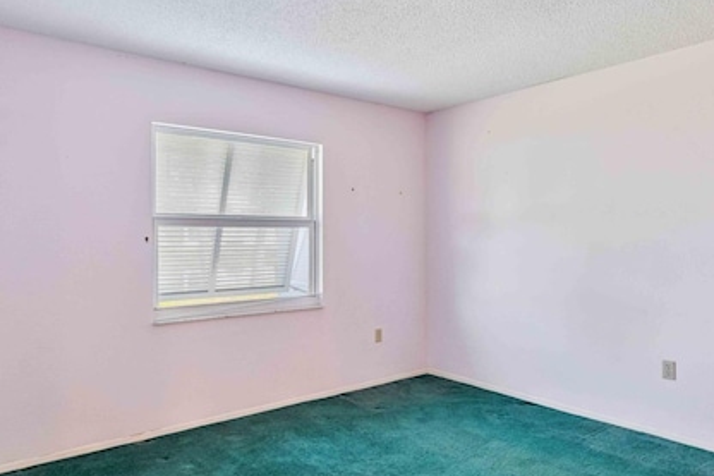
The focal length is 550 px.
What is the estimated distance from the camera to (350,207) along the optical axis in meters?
4.33

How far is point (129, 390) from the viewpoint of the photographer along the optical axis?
3153mm

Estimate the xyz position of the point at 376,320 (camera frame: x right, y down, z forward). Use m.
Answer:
(0.15, 0.67, 4.50)

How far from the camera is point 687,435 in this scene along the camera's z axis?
327cm

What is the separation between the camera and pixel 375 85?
3.92 m

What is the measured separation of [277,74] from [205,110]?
1.75 ft

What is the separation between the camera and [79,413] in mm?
2963

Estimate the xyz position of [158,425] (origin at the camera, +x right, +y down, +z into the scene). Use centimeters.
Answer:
(-120, 113, 326)

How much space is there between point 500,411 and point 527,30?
243cm

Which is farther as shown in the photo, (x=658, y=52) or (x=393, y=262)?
(x=393, y=262)

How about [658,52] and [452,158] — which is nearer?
[658,52]

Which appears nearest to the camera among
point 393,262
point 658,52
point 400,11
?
point 400,11

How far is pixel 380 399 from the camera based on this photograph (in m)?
4.06

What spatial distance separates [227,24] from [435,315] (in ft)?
9.78

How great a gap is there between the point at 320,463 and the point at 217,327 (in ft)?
3.74

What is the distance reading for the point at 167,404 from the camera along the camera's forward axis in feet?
10.8

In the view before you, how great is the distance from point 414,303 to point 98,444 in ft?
8.84

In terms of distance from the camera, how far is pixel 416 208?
481 centimetres

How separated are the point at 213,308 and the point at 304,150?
4.43ft

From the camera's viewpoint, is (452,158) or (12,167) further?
(452,158)

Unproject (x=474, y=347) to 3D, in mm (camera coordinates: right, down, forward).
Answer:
(938, 885, 4478)

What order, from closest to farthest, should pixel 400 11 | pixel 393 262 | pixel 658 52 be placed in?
pixel 400 11, pixel 658 52, pixel 393 262

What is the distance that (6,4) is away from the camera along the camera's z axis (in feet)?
8.09
